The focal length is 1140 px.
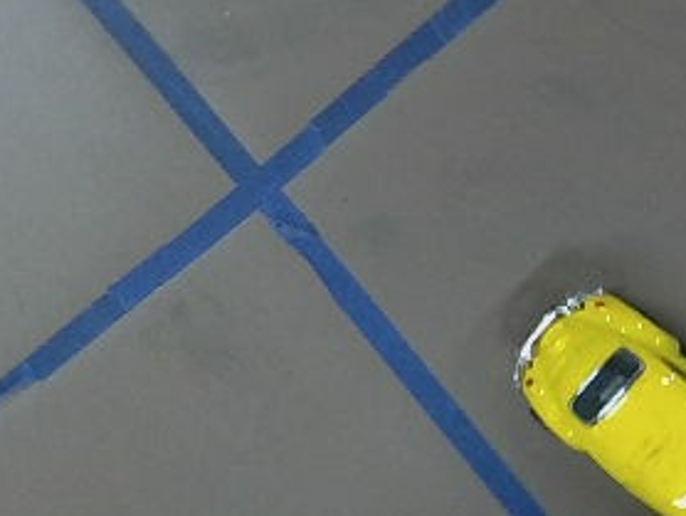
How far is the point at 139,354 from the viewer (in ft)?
1.285

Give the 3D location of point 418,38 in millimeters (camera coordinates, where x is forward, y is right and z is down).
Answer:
(365, 24, -70)

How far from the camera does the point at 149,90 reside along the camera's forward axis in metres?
0.377

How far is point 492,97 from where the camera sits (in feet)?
1.201

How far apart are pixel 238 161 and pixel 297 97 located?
29 mm

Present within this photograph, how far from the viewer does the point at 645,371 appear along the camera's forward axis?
346 millimetres

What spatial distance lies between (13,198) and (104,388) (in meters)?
0.072

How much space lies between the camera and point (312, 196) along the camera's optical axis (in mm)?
377

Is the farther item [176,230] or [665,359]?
[176,230]

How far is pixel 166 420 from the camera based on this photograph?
15.54 inches

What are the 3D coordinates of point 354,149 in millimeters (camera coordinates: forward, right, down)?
(373, 4, -36)

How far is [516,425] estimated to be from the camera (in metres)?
0.384

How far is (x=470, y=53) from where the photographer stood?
14.33 inches

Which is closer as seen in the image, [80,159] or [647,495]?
[647,495]

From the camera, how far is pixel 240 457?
1.294 feet

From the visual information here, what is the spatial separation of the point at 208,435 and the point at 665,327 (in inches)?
6.23

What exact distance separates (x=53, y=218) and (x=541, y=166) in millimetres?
164

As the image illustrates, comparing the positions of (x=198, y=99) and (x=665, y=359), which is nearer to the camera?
(x=665, y=359)

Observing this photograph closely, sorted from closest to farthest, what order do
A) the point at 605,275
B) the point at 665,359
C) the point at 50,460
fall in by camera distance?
the point at 665,359 < the point at 605,275 < the point at 50,460

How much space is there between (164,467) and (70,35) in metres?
0.150

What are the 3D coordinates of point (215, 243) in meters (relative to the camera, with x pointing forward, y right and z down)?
(0.383, -0.043, -0.005)

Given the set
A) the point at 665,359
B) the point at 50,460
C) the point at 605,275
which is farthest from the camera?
the point at 50,460

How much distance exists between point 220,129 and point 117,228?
49 mm
